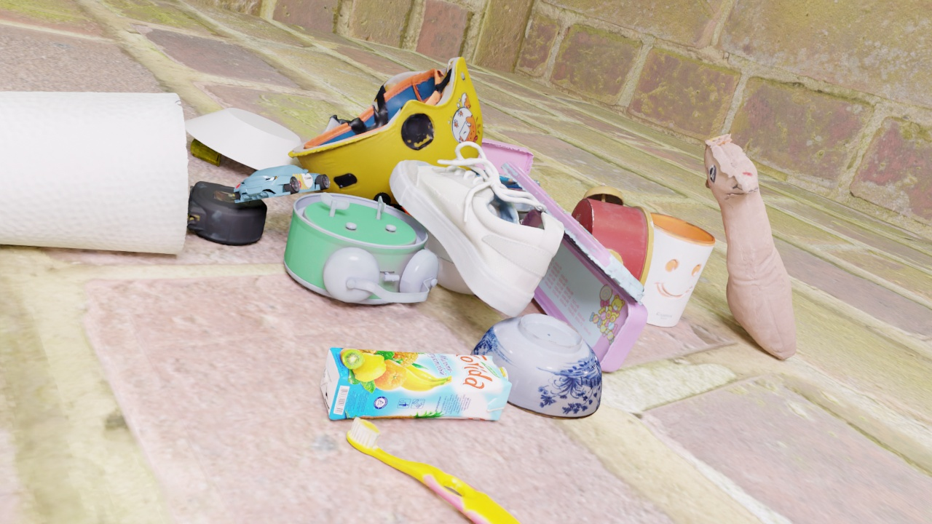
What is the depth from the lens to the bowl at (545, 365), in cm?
54.2
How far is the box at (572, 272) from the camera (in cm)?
63.5
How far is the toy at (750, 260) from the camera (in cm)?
74.1
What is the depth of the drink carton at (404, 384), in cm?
45.3
